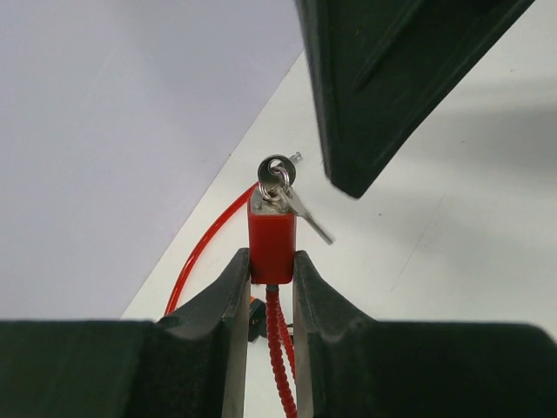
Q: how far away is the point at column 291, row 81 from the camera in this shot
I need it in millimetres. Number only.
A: 680
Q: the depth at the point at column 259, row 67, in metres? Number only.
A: 0.683
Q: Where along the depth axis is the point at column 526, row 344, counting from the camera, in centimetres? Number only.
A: 3.3
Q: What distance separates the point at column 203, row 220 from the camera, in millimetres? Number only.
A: 615
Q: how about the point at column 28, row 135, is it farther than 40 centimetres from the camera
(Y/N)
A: Y
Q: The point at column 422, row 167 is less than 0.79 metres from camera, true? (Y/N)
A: Y
